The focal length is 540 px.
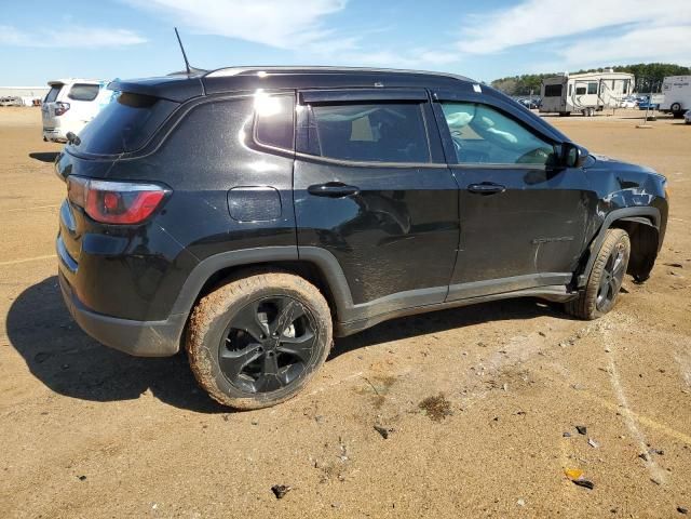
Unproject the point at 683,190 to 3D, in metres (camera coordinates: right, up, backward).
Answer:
(6.42, 1.30, -10.20)

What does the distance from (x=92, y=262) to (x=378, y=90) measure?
189 cm

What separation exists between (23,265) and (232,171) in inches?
155

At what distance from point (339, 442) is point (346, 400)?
415mm

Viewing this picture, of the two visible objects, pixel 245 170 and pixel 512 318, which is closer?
pixel 245 170

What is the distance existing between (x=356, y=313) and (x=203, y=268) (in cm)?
100

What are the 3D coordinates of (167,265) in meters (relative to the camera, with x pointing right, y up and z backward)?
(-0.88, -0.03, -2.66)

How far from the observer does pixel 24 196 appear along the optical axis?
372 inches

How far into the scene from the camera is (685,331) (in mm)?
4230

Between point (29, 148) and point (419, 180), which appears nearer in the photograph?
point (419, 180)

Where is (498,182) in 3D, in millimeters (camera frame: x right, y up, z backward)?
(1006, 508, -3541)

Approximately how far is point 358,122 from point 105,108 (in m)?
1.53

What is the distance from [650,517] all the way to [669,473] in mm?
383

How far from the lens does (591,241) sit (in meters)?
4.12

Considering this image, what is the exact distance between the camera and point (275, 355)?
3.08m

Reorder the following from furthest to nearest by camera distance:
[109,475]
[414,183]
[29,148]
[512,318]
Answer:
[29,148]
[512,318]
[414,183]
[109,475]

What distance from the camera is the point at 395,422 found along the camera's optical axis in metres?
3.02

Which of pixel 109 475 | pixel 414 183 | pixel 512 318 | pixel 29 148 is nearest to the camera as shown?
pixel 109 475

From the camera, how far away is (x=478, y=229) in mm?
3510

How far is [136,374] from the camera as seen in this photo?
3467 millimetres

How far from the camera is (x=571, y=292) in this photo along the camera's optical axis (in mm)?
4199

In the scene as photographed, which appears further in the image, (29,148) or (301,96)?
(29,148)

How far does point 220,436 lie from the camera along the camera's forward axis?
288cm
